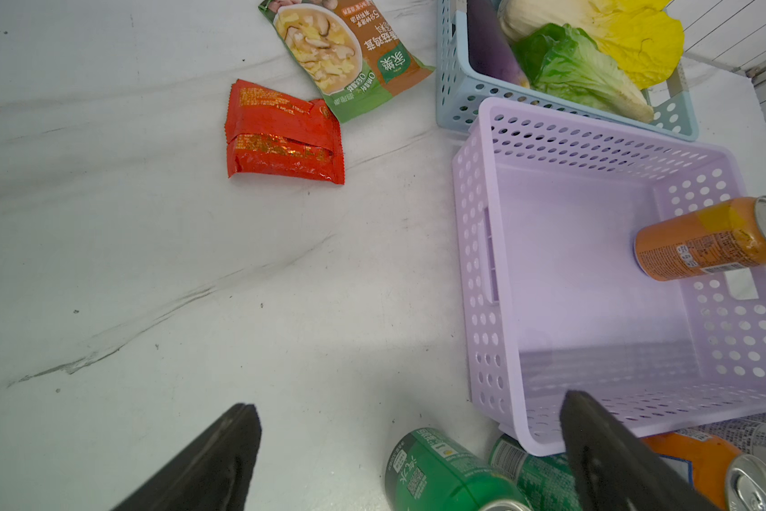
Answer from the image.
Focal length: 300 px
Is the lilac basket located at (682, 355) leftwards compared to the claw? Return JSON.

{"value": false}

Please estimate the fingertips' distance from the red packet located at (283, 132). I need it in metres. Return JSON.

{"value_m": 0.232}

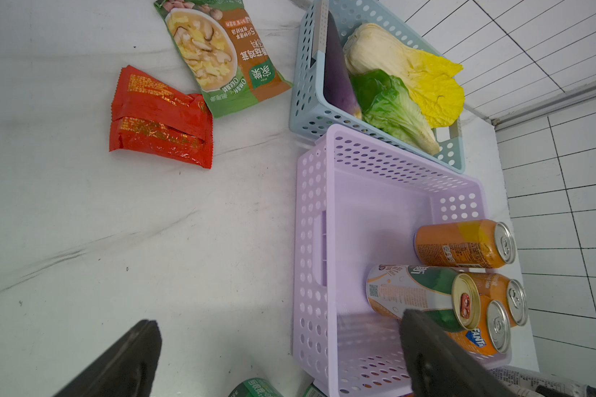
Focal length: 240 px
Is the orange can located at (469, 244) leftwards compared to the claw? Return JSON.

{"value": false}

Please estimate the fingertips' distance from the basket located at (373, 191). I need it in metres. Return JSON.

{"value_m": 0.353}

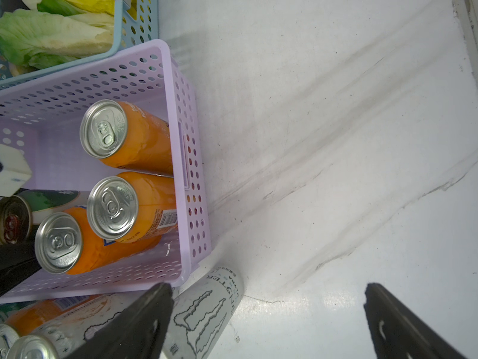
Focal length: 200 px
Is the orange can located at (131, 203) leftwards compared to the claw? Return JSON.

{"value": true}

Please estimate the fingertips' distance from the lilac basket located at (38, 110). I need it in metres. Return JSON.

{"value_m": 0.446}

